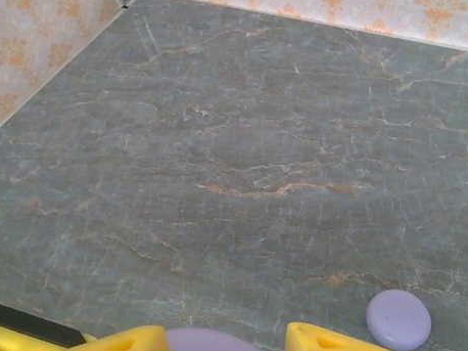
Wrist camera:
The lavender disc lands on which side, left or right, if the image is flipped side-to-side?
left
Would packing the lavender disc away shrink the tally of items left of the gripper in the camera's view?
no
